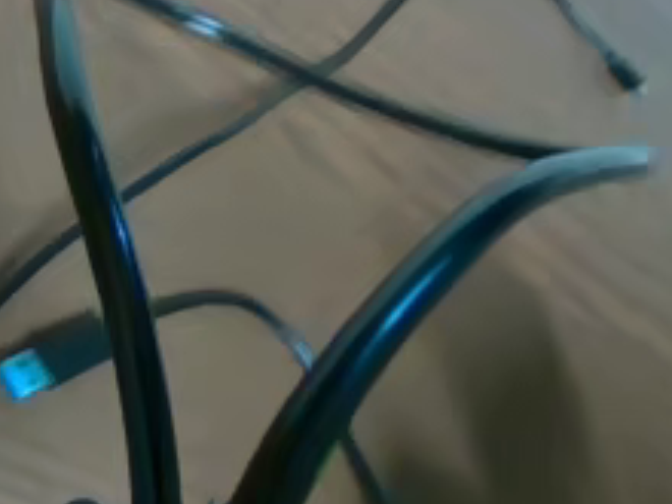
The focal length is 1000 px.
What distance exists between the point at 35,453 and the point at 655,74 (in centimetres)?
45.6

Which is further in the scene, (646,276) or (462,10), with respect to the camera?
(646,276)

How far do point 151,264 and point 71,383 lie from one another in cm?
5.2

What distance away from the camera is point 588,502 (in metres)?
0.467

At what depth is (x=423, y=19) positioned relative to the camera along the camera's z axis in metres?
0.474

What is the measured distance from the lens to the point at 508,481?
17.14 inches

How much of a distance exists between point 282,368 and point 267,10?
14.6cm

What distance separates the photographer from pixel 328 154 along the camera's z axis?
407mm

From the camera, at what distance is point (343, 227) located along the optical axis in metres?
0.404

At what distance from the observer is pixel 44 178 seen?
31.2 cm

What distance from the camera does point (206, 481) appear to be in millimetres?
329

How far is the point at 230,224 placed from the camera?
14.29 inches

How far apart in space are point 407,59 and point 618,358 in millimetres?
181

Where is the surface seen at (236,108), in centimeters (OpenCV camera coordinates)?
(-3.9, -5.5, 37.8)

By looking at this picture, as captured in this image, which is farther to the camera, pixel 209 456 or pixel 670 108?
pixel 670 108

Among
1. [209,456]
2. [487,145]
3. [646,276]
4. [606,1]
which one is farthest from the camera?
[606,1]

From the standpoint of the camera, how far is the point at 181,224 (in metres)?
0.347

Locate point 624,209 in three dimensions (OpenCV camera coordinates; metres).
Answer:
(0.148, -0.023, 0.552)

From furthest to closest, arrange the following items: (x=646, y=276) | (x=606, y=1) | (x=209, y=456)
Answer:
(x=606, y=1)
(x=646, y=276)
(x=209, y=456)

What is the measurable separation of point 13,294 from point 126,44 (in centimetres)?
10.5

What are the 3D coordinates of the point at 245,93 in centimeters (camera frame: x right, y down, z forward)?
(-3.6, -6.2, 38.4)

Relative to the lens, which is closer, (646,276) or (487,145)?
(487,145)

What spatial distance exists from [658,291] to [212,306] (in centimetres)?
29.2
